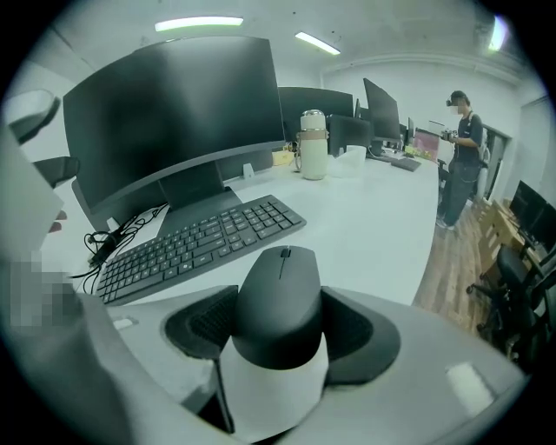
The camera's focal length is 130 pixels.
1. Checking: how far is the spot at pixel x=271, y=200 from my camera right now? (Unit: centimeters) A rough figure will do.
28 cm
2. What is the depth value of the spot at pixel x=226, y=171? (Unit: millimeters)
467 mm
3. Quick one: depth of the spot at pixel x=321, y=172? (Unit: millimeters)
398 mm
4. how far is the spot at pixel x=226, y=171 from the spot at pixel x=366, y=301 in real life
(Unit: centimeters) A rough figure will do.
53 cm
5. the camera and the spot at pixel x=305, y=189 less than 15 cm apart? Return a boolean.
False
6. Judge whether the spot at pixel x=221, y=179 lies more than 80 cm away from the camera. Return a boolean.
False
